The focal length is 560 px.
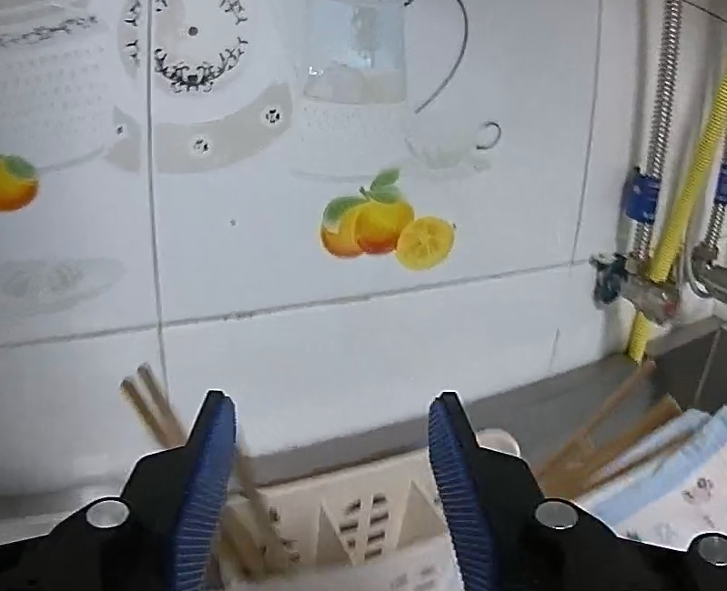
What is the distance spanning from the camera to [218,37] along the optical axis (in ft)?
0.862

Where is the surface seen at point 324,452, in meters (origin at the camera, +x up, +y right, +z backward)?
(-0.112, -0.027, -0.388)

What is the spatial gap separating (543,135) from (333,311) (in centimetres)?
20.1

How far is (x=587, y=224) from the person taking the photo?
0.447 m

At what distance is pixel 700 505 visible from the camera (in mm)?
471

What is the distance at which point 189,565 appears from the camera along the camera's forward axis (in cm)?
8.1

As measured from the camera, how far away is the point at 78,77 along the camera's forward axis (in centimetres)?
23.7

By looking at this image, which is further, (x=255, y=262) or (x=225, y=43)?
(x=255, y=262)

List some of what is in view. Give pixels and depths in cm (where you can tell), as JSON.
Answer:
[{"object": "yellow hose", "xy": [717, 119], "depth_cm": 40.0}, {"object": "cream slotted utensil holder", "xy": [355, 551]}]

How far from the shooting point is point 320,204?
0.328 metres

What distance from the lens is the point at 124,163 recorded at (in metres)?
0.265

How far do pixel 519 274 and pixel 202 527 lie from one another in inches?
14.72

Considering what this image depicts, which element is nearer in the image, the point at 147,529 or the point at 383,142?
the point at 147,529

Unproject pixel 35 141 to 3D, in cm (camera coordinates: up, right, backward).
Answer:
(7.6, -16.4, -23.8)

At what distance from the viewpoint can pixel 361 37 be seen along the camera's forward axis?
0.298 metres

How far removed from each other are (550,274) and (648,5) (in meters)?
0.256

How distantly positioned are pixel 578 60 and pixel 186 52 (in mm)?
287

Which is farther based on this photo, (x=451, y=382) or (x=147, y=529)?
(x=451, y=382)
